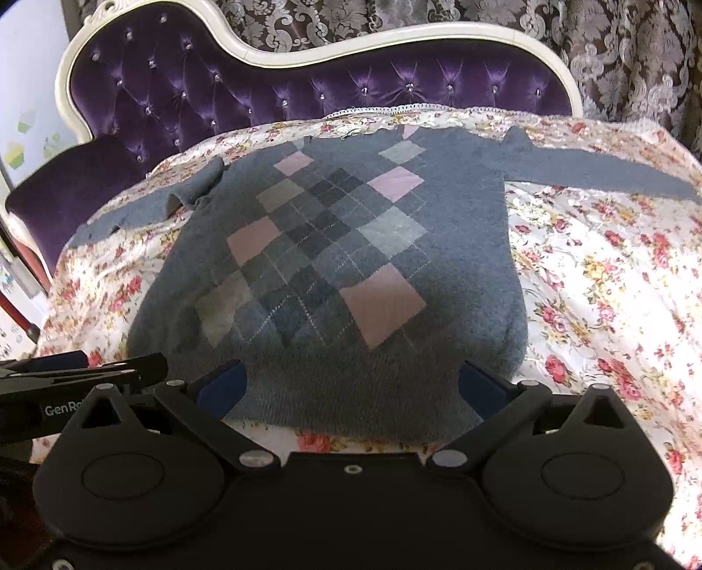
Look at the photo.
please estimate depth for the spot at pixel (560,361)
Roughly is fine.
about 20cm
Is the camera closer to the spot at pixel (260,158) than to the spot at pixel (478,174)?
no
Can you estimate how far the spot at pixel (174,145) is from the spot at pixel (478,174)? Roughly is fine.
about 73cm
